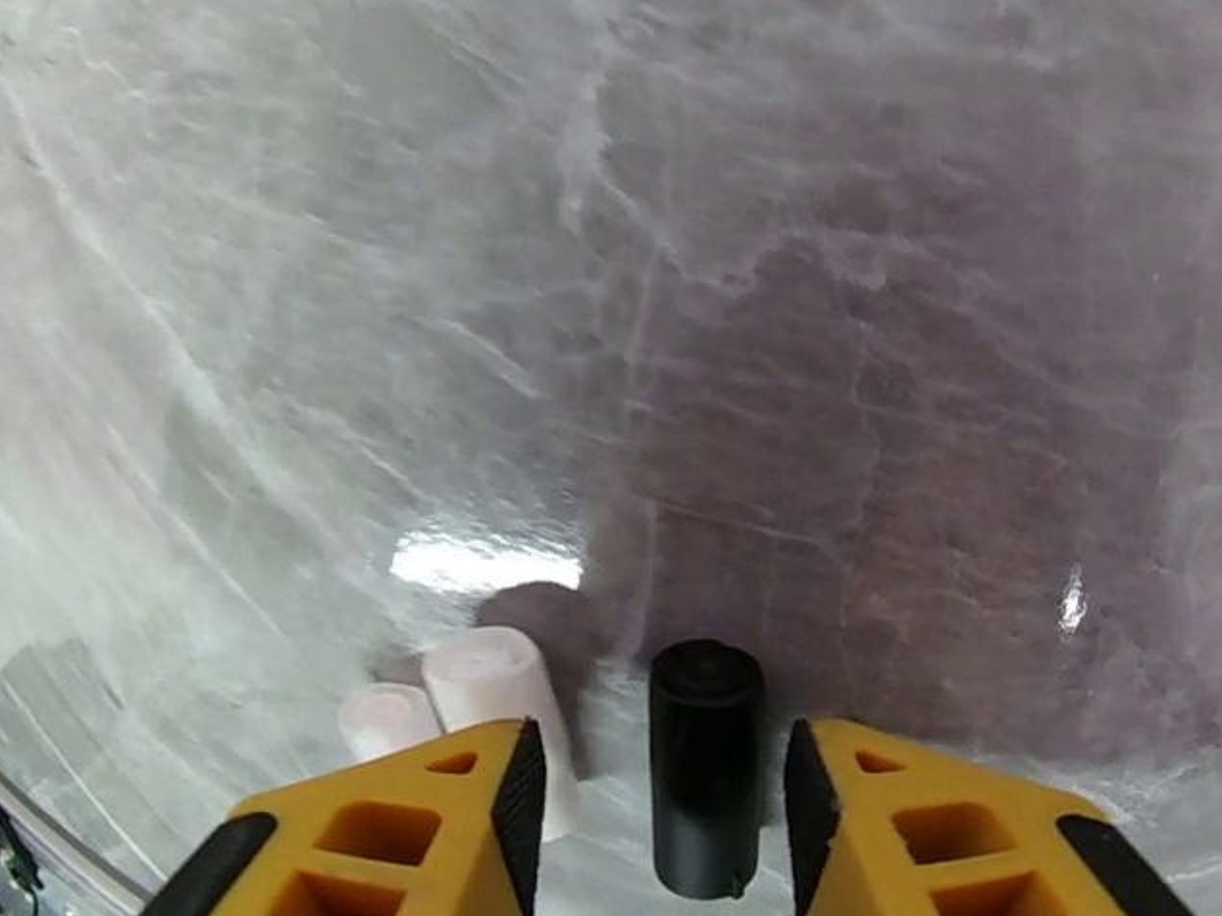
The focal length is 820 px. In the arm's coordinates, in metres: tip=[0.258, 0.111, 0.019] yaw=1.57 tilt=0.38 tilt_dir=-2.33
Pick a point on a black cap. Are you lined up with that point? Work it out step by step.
Black cap: pixel (705, 763)
Where the gripper would land: (681, 751)
Gap right in the image ≈ 0.003 m
Gap up in the image ≈ -0.001 m
Image right, in the arm's axes = (cos(yaw), sin(yaw)) = (cos(1.57), sin(1.57)) = (0.001, 1.000)
Image up, in the arm's axes = (-sin(yaw), cos(yaw)) = (-1.000, 0.001)
Move = gap right × image right + gap up × image up = 0.003 × (0.001, 1.000) + (-0.001) × (-1.000, 0.001) = (0.001, 0.003) m
Goal = tip + move = (0.258, 0.111) + (0.001, 0.003) = (0.259, 0.114) m
Distance to move = √(0.001² + 0.003²) = 0.003 m
Lined up (within 0.02 m)? 0.003 < 0.02, so yes
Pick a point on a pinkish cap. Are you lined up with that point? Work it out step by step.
Pinkish cap: pixel (380, 718)
Where the gripper would land: (681, 751)
Gap right in the image ≈ -0.050 m
Gap up in the image ≈ -0.012 m (measured in the arm's xy plane; from this camera angle, the point appears above the landing spot)
Image right, in the arm's axes = (cos(yaw), sin(yaw)) = (cos(1.57), sin(1.57)) = (0.001, 1.000)
Image up, in the arm's axes = (-sin(yaw), cos(yaw)) = (-1.000, 0.001)
Move = gap right × image right + gap up × image up = -0.050 × (0.001, 1.000) + (-0.012) × (-1.000, 0.001) = (0.012, -0.050) m
Goal = tip + move = (0.258, 0.111) + (0.012, -0.050) = (0.270, 0.061) m
Distance to move = √(0.012² + (-0.050)²) = 0.051 m
Lined up (within 0.02 m)? 0.051 ≥ 0.02, so no
